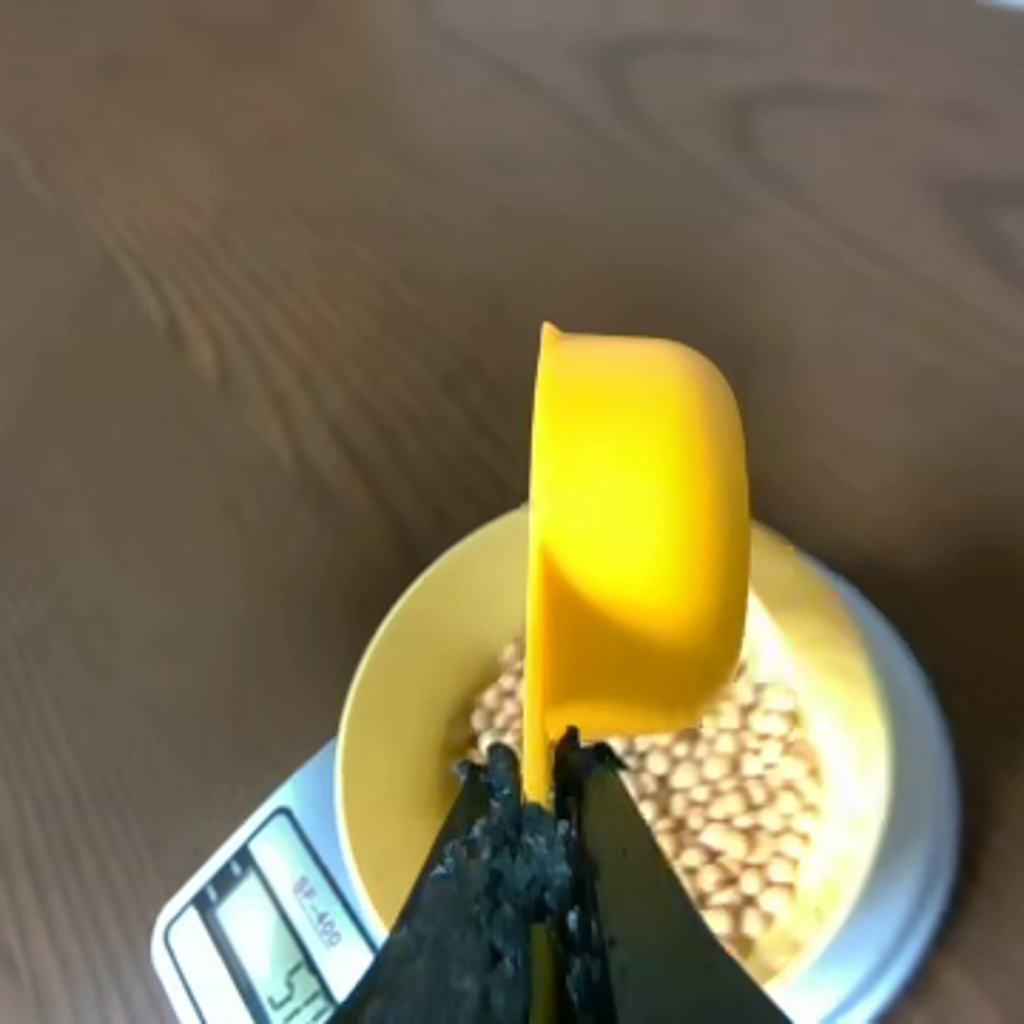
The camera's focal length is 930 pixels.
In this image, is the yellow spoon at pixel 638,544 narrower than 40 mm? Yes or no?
yes
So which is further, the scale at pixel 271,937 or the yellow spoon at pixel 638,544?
the scale
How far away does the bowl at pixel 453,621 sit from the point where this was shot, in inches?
around 9.3 in
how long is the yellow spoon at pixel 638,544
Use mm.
around 50 mm
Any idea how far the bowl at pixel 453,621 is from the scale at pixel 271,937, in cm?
around 11.2 cm
